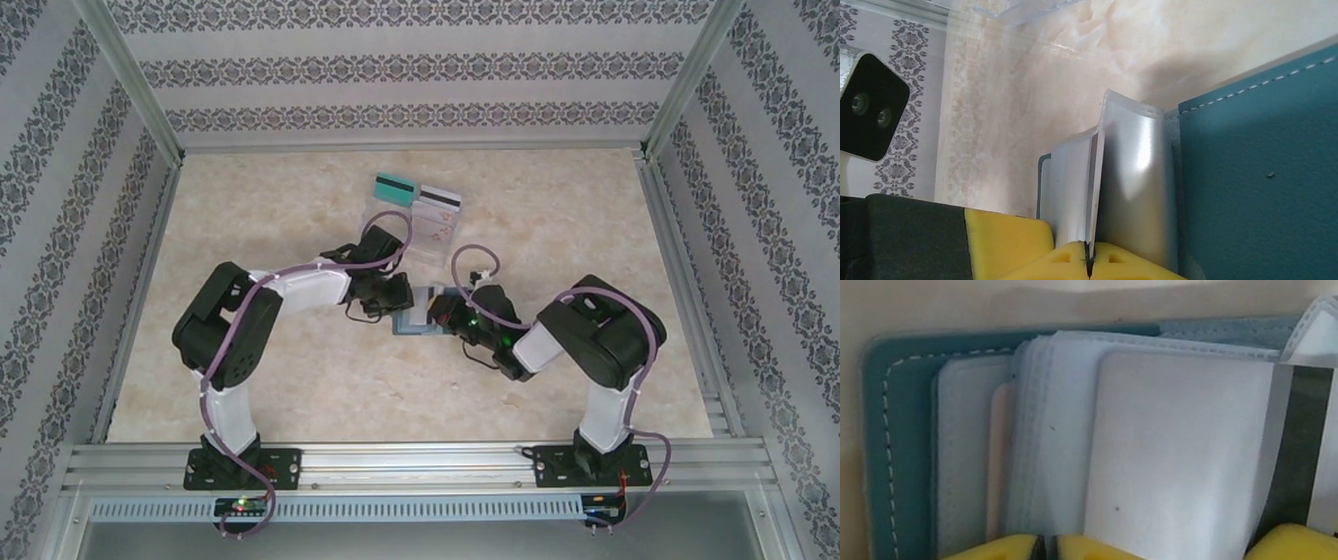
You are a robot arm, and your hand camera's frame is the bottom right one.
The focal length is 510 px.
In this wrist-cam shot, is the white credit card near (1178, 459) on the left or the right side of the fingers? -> Right.
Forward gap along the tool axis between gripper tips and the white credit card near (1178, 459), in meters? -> 0.009 meters.
